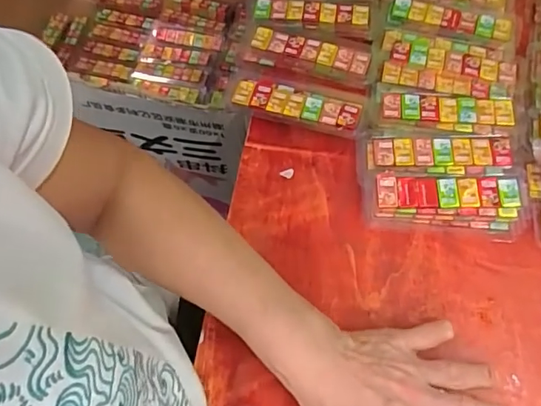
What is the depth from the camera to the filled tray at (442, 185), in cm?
43.9
